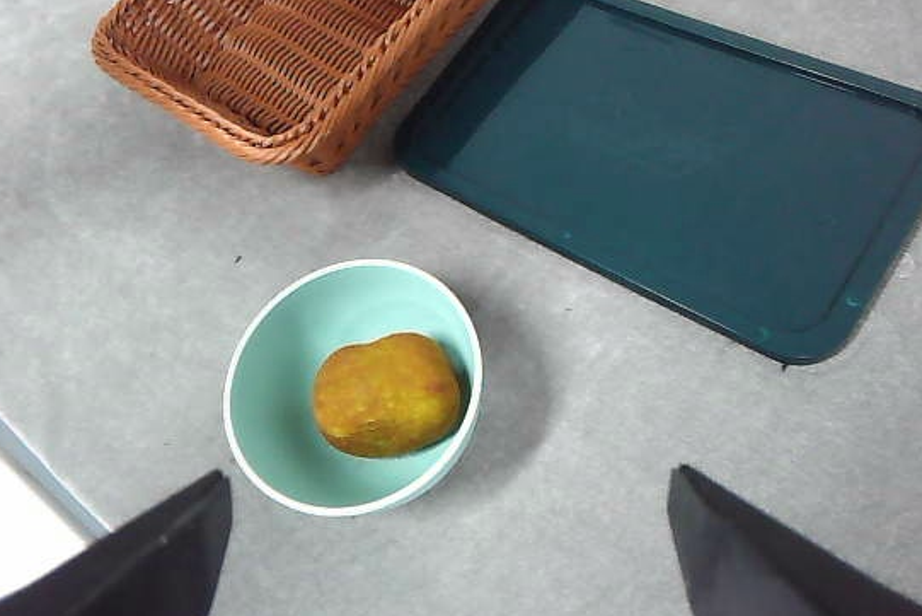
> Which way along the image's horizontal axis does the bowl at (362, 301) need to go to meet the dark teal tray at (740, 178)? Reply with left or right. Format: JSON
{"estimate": "right"}
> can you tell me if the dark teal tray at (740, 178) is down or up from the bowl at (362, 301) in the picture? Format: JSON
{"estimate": "up"}
